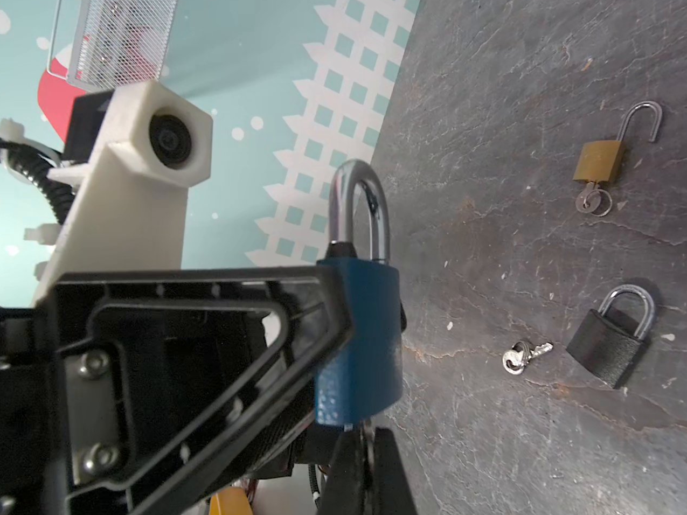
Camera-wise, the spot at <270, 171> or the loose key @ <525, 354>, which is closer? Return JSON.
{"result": "loose key @ <525, 354>"}
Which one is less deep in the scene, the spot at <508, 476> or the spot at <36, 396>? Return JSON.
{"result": "spot at <36, 396>"}
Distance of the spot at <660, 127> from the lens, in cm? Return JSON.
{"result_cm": 19.6}
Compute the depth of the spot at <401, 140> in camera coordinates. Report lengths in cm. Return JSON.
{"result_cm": 52.5}
